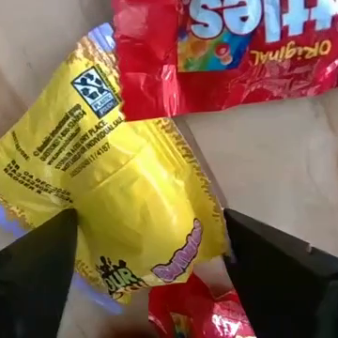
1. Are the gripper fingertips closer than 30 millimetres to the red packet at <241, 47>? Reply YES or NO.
NO.
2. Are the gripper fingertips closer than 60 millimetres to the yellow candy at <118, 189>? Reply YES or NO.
YES.
